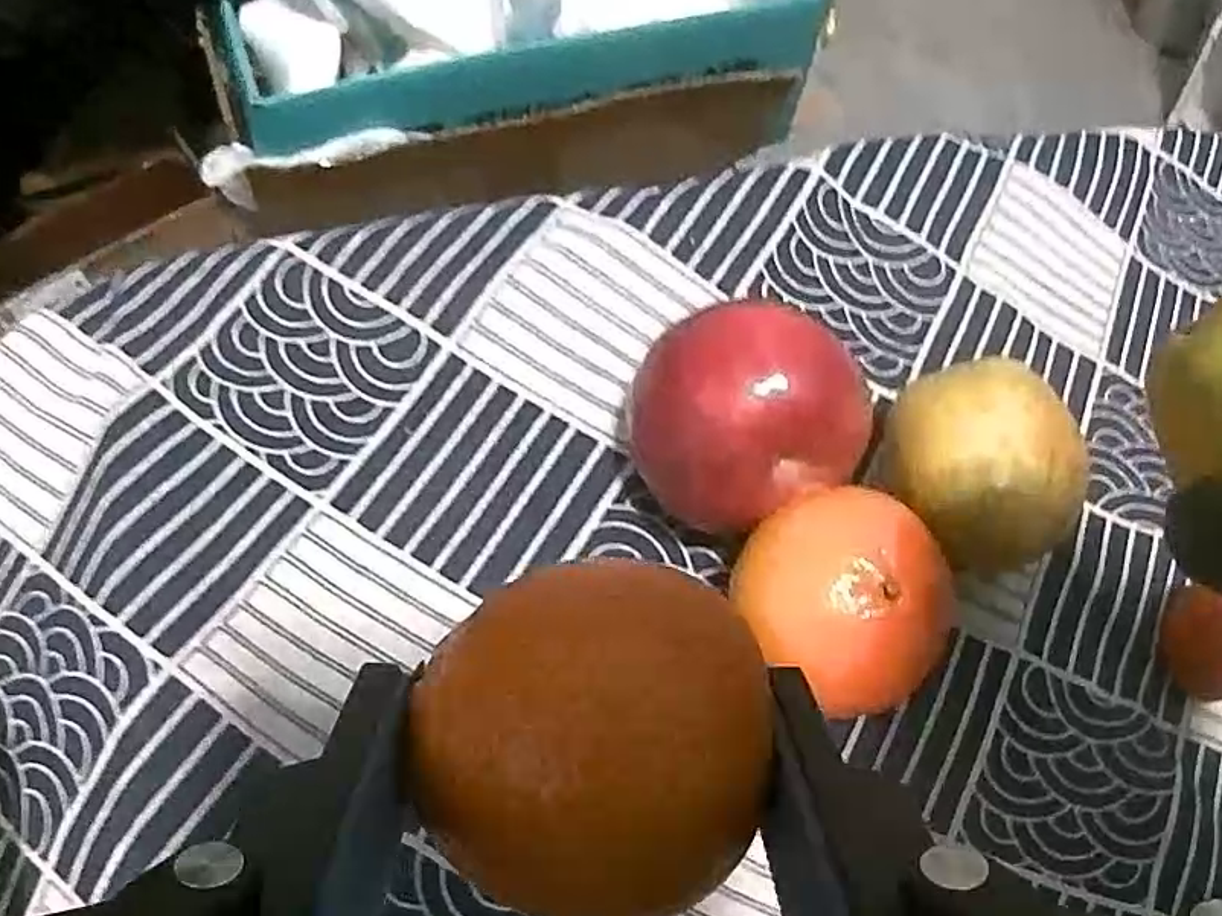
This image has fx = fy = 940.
Is the apple @ (748, 418)'s width bigger than 4.1 cm? yes
Pick the farther one: the patterned tablecloth @ (217, 468) or the dark orange @ (588, 741). the patterned tablecloth
What distance is the apple @ (748, 418) from the camera at? 25.5 cm
